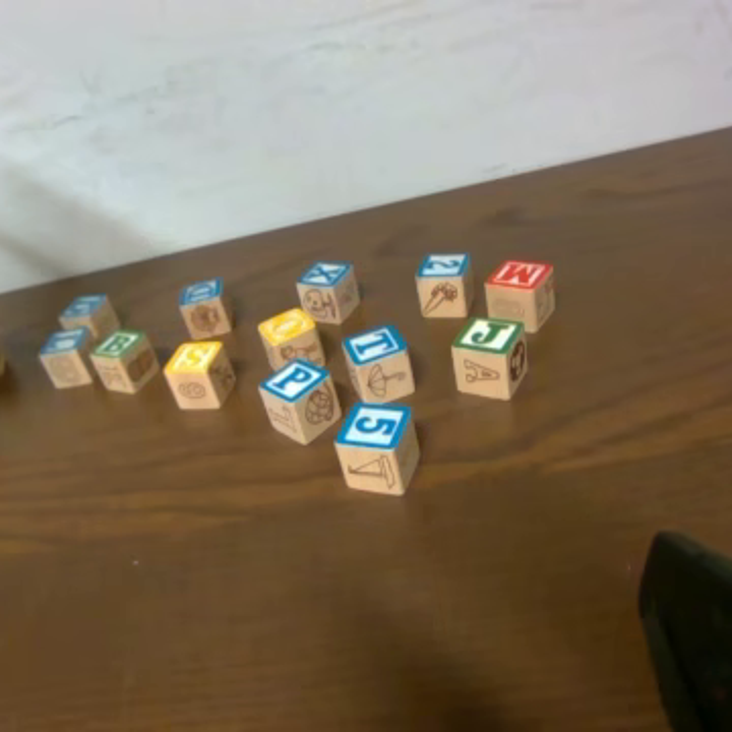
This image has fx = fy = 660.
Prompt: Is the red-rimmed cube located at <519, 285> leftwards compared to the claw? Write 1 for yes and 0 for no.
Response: 0

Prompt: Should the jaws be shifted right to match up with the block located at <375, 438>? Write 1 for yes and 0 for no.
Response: 1

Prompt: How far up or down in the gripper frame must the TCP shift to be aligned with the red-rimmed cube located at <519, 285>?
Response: The gripper should go 4.5 cm down.

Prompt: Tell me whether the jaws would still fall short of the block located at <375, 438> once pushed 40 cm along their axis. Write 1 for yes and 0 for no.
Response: 0

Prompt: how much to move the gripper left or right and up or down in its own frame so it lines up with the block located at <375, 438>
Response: Shift 3.6 cm right and 8.6 cm down.

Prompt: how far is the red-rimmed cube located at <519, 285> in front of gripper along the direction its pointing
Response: 29.0 cm or so.

